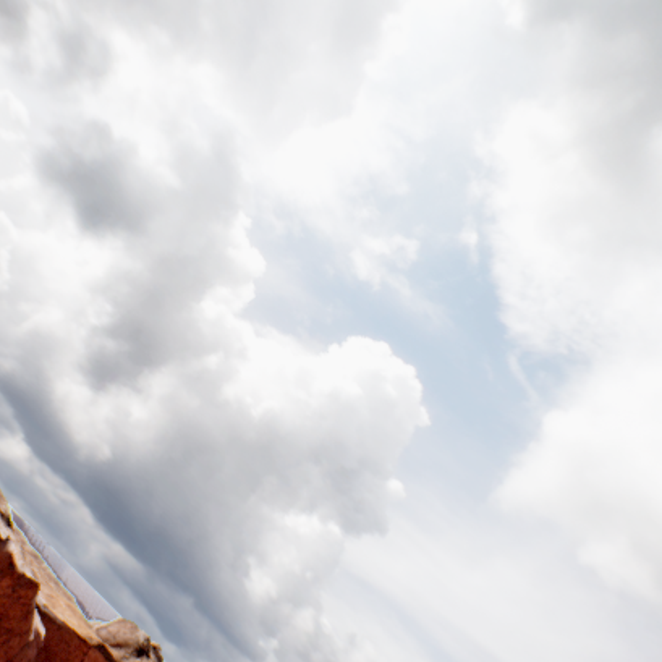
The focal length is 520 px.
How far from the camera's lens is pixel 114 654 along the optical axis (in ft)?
126

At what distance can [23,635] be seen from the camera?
910 inches

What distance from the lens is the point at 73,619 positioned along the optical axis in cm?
3843

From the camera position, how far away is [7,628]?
71.7 ft

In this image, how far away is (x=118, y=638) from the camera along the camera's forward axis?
53824 mm

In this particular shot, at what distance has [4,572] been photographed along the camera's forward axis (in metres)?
19.4
